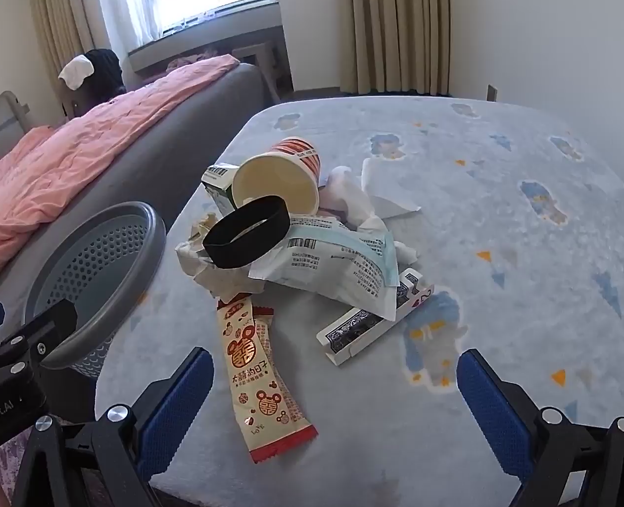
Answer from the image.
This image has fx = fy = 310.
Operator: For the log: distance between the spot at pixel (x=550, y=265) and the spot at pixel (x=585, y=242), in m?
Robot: around 0.076 meters
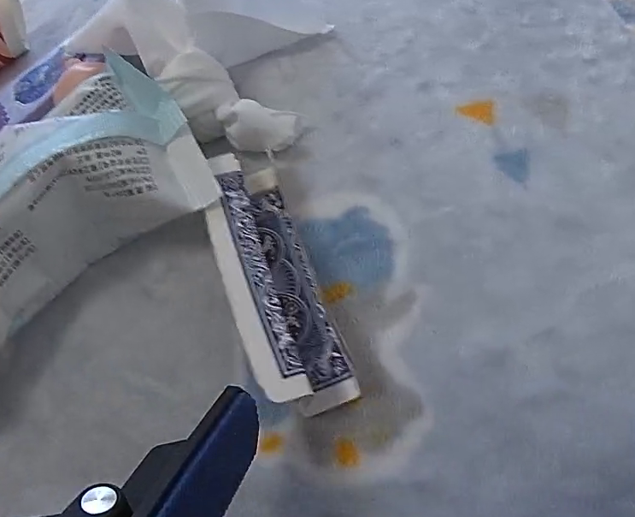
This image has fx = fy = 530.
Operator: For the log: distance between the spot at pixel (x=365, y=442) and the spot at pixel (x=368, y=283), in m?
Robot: around 0.047 meters
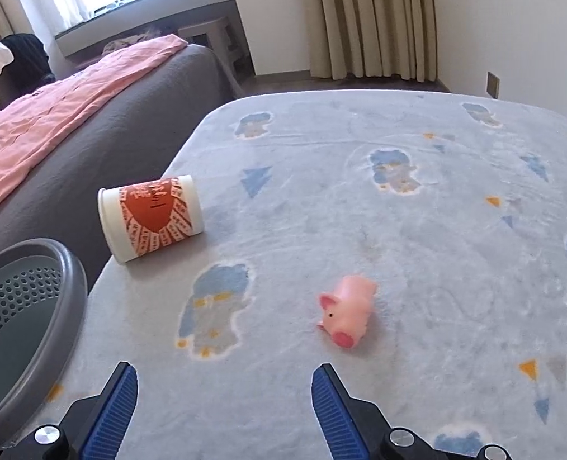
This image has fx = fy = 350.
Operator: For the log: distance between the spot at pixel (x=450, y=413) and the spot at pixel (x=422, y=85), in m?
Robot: around 1.898 meters
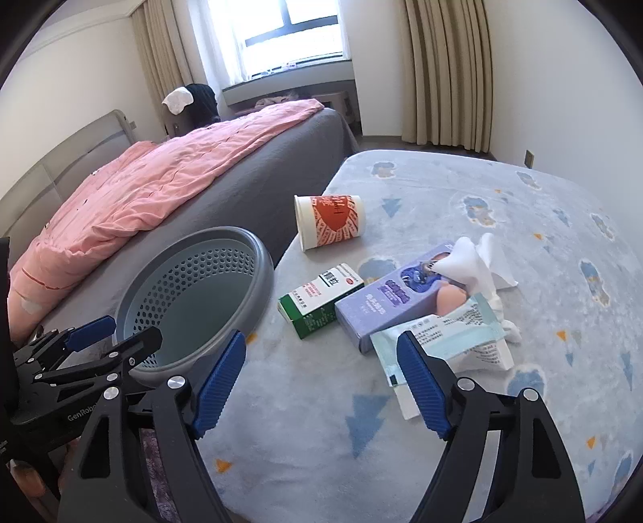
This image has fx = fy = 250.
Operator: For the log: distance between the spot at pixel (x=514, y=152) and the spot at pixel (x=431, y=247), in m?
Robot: around 1.397 meters
